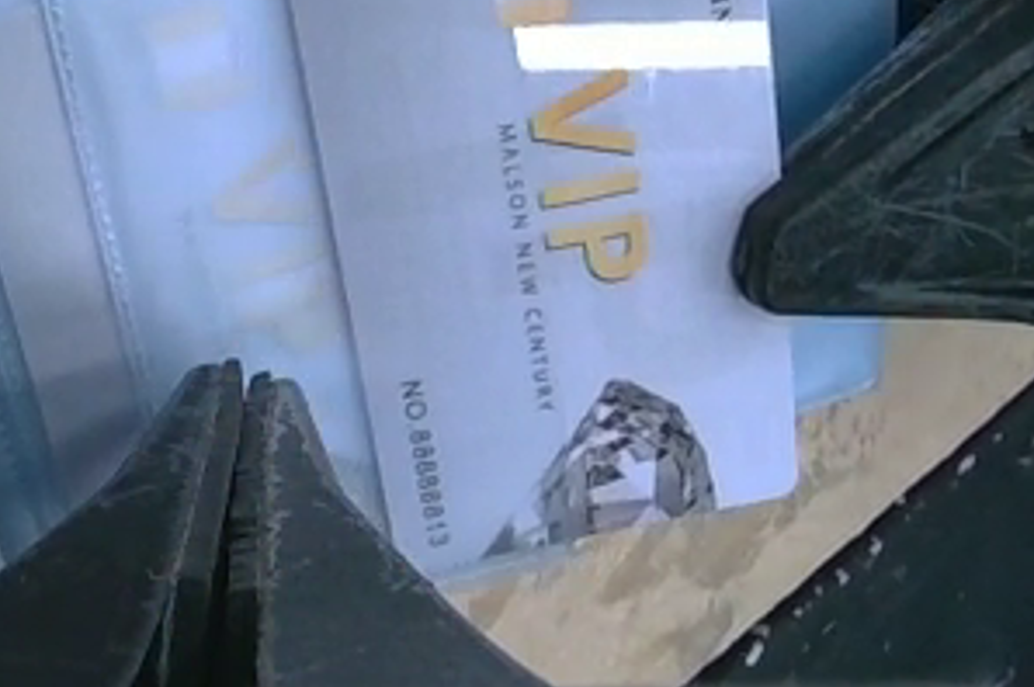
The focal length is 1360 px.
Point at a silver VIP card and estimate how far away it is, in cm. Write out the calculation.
Location: (539, 60)
Edge pixels: (339, 254), (776, 175)
Size in pixels = √((776 - 339)² + (254 - 175)²) = 444 px
Actual size ≈ 5.4 cm
Distance = focal length × actual size / size in pixels = 1360 × 5.4 / 444 = 16.5 cm
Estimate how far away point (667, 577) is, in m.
0.249
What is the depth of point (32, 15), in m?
0.141
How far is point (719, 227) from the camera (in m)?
0.165
